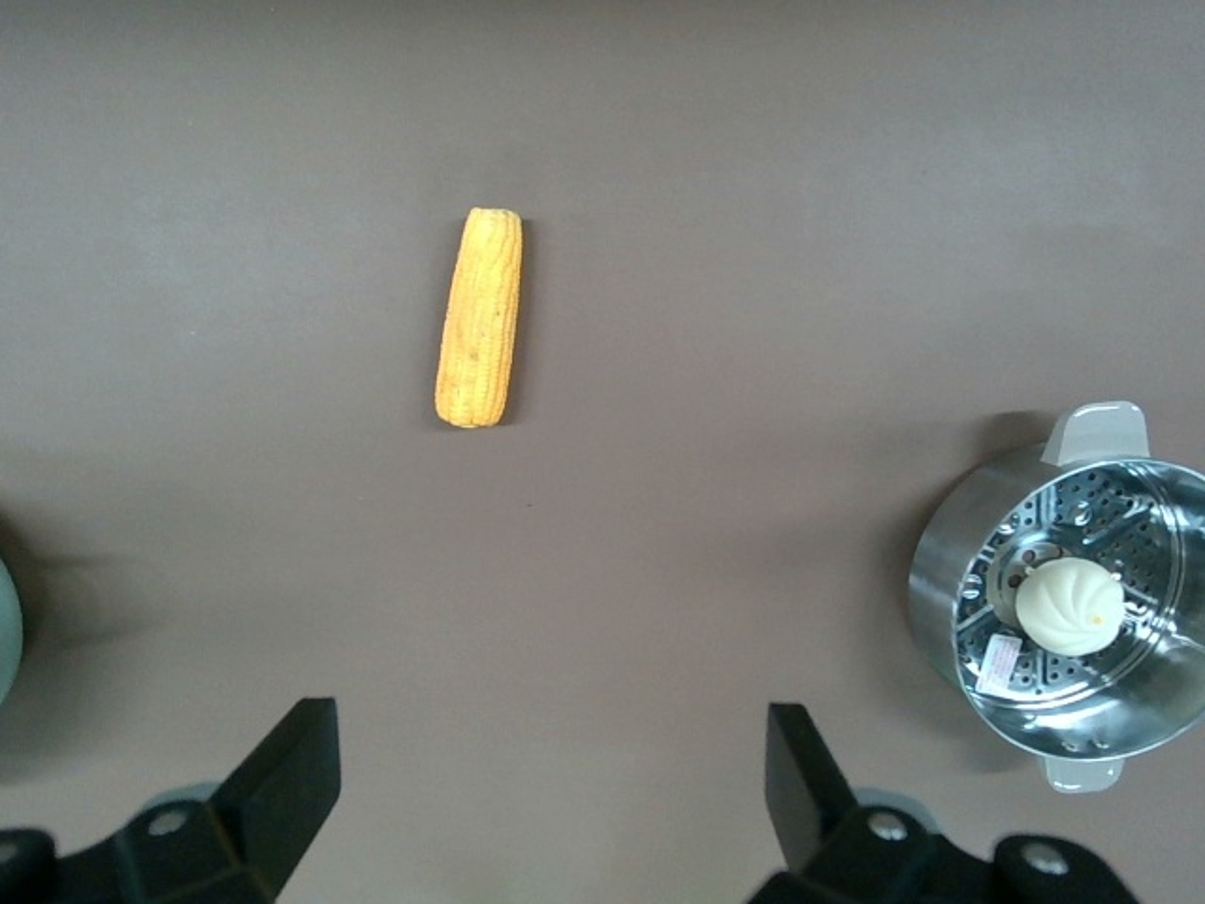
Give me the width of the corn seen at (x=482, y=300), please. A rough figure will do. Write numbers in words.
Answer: forty-seven millimetres
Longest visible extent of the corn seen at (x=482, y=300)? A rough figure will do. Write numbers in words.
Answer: one hundred fifty-two millimetres
